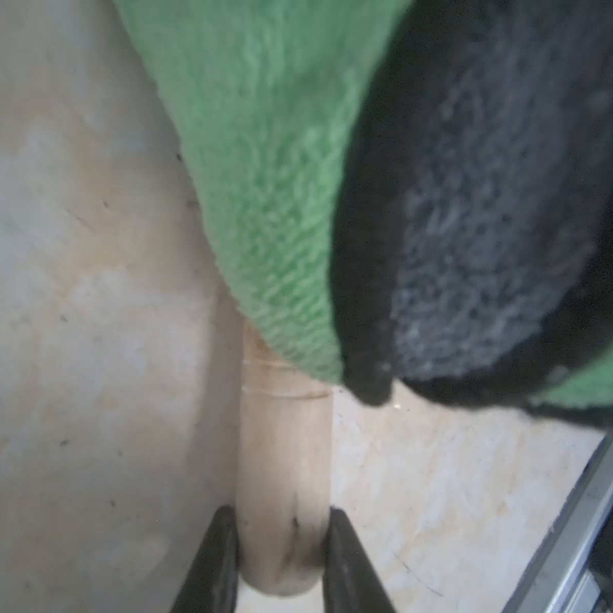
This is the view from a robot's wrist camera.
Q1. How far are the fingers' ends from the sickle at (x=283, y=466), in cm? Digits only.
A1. 2.9

